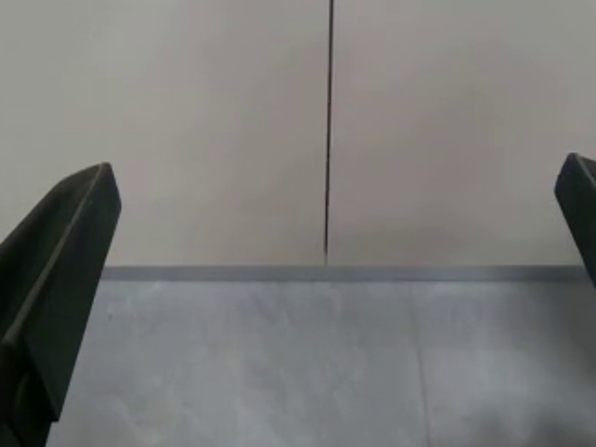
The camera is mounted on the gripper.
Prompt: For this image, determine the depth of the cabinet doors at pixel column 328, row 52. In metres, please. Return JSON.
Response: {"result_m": 0.474}

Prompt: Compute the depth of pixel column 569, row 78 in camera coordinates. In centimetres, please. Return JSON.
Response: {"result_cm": 49.9}

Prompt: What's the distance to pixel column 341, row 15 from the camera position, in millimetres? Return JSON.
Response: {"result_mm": 449}

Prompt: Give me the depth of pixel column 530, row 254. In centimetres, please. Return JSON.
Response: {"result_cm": 69.3}

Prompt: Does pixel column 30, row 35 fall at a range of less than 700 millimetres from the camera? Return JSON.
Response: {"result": true}

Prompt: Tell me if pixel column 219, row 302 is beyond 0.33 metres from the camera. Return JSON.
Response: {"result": true}

